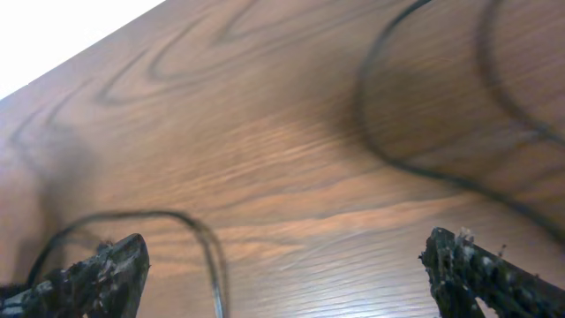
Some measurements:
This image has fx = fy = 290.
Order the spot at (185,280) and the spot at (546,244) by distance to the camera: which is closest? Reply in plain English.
Looking at the spot at (185,280) and the spot at (546,244), the camera sits closer to the spot at (546,244).
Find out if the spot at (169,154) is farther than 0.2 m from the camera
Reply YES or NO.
YES
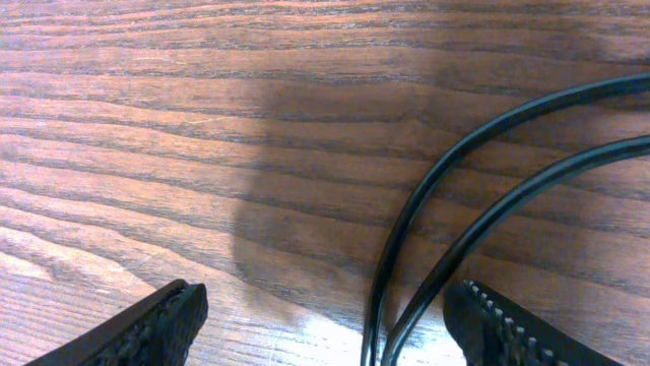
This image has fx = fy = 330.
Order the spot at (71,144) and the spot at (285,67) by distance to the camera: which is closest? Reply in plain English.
Looking at the spot at (71,144) and the spot at (285,67), the camera sits closer to the spot at (285,67).
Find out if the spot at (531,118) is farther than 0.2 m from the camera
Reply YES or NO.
NO
